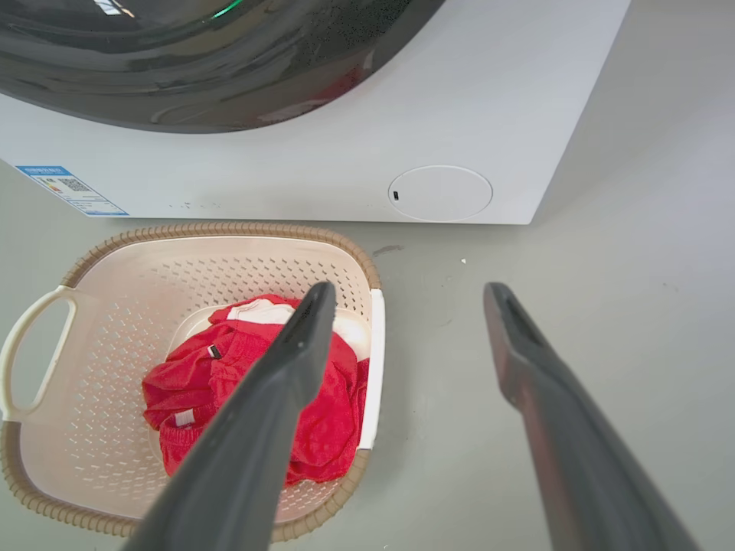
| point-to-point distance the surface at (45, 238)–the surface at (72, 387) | 37.7 cm. |
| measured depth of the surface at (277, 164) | 40.8 cm. |
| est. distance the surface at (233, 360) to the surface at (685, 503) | 47.7 cm. |
